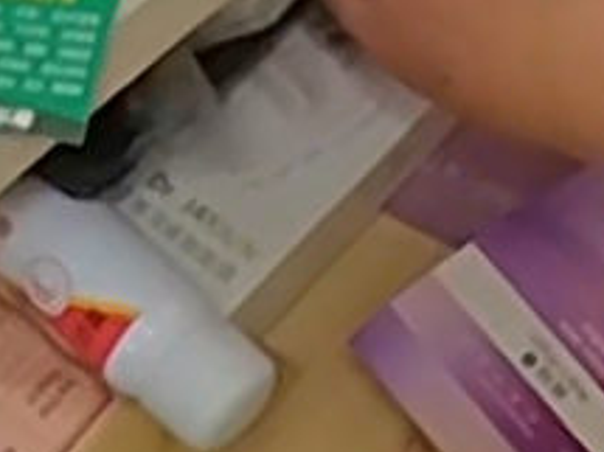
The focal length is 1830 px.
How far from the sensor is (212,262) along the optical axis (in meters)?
0.56

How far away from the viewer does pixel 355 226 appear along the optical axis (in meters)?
0.62

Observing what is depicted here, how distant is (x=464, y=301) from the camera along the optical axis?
0.57 metres

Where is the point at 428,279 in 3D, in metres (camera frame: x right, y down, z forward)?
(0.040, 0.017, 0.575)

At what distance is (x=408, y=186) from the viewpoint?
61.0 cm

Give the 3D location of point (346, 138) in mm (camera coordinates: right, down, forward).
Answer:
(14, -28, 585)

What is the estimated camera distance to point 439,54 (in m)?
0.51

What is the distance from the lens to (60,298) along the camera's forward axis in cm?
52.6

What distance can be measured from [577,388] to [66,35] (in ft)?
0.69

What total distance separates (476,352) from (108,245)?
0.12m

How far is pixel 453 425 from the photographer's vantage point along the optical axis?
557 mm

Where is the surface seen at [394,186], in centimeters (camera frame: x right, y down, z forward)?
(3.1, -1.3, 60.8)

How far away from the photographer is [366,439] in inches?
22.28

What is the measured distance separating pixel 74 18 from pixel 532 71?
126 mm

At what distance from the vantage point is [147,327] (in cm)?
52.6

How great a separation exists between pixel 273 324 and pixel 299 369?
0.79 inches
